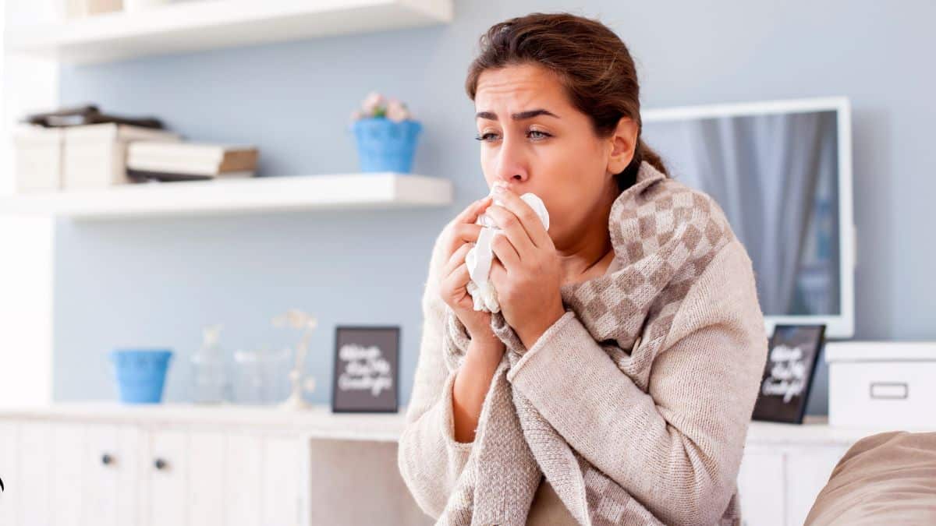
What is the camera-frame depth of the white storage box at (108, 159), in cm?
320.9
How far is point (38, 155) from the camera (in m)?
3.30
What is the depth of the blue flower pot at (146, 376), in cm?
314.6
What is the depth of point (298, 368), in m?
3.02
